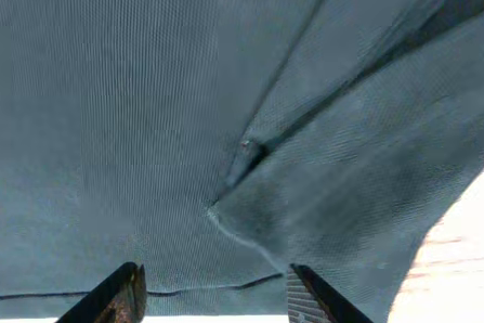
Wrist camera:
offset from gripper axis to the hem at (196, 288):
left by 1 centimetre, down by 4 centimetres
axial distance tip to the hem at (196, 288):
4 centimetres
